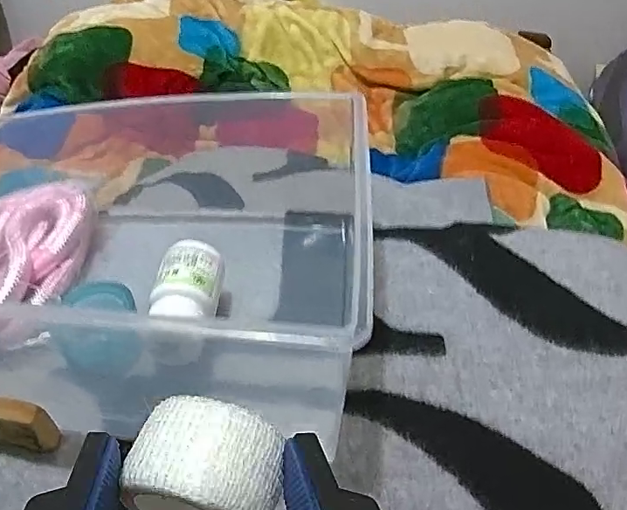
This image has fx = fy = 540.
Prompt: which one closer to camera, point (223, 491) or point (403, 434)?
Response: point (223, 491)

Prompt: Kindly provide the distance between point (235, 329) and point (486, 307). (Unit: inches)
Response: 5.8

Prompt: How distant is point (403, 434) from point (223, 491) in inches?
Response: 4.2

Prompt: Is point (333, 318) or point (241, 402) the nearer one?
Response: point (241, 402)

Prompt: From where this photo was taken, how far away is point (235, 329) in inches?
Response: 5.5

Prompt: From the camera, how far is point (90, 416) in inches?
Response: 7.1

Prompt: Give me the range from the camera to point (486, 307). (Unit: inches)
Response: 9.6

